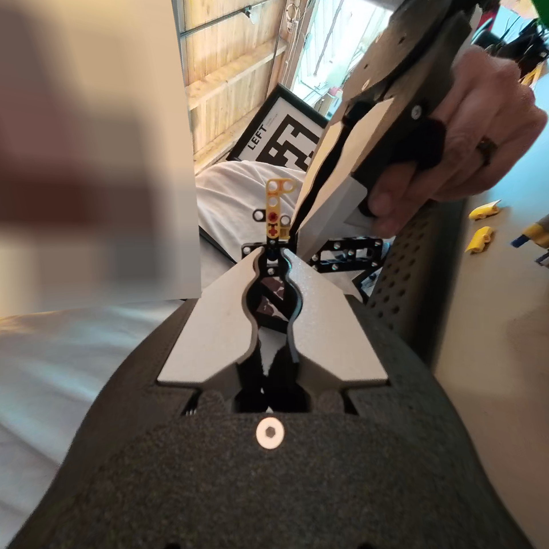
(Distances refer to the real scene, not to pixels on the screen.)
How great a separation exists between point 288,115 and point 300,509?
0.755 m

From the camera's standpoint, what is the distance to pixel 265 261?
0.129 metres

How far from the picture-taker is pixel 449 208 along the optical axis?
0.260 meters

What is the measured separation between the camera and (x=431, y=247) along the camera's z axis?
23.7cm

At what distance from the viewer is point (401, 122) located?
4.18 inches

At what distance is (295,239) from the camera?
154 millimetres

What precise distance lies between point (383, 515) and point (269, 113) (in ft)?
2.502

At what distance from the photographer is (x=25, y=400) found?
205mm

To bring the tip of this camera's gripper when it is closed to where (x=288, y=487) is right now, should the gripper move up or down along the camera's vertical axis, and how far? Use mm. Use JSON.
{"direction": "down", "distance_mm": 54}

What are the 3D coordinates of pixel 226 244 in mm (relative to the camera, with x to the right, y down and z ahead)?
(-66, -41, 320)

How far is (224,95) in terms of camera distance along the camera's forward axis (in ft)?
13.232

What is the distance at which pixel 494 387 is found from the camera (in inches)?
5.09

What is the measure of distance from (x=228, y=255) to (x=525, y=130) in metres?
0.286

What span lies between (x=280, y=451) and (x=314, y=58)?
6729 mm

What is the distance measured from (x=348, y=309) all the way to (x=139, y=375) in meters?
0.072

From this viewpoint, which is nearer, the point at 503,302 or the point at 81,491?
the point at 81,491

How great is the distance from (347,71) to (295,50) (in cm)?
140.7

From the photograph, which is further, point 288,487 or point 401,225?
point 401,225

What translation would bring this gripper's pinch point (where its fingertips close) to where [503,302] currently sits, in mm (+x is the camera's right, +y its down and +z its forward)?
(156, 34, 4)

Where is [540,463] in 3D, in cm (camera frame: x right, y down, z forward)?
(11.2, 7.9, 9.7)

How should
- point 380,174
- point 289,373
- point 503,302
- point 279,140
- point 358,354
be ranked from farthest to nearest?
point 279,140, point 289,373, point 503,302, point 380,174, point 358,354

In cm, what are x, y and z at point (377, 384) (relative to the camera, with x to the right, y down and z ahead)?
(2.8, 3.0, 6.3)

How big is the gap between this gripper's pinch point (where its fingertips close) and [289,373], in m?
0.149

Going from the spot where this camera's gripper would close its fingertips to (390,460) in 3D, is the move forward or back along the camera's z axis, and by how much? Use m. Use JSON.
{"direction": "back", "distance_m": 0.107}

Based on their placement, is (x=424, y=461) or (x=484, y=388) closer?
(x=424, y=461)

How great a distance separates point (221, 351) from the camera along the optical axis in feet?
0.236

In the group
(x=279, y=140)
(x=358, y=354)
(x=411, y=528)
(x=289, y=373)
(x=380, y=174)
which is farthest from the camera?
(x=279, y=140)
